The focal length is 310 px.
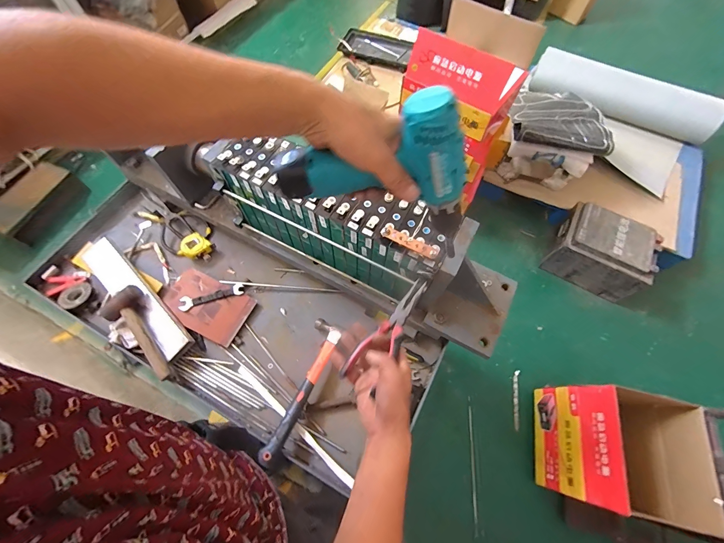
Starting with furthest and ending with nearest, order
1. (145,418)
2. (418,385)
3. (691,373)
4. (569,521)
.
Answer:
(691,373)
(569,521)
(418,385)
(145,418)

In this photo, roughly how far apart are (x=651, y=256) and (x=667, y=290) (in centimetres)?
37.8

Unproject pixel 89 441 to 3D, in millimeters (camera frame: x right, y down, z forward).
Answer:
(-184, 115, 212)

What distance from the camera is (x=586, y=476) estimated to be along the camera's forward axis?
1010mm

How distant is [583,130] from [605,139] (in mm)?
98

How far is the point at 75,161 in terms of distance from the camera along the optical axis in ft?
5.791

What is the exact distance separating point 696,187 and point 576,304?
887mm

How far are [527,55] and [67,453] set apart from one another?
4.970 ft

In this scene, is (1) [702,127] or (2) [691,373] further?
(1) [702,127]

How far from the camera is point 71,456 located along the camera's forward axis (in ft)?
0.635

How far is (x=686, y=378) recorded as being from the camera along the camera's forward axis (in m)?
1.335

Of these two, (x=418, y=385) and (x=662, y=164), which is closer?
(x=418, y=385)

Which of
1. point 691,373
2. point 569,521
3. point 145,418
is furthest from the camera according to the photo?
point 691,373

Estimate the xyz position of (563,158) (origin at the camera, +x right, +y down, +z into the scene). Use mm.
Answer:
(951, -536, 1477)

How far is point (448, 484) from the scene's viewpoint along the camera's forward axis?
4.235 ft

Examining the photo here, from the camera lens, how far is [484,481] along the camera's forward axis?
1.300 m

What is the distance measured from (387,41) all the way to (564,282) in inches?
76.99

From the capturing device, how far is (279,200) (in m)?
0.633

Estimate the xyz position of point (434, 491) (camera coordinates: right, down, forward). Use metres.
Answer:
(0.306, 0.920, 1.310)

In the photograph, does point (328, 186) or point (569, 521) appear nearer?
point (328, 186)

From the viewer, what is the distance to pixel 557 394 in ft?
3.957

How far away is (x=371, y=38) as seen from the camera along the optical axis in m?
2.156

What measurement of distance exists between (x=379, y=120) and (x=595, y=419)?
1.217 metres
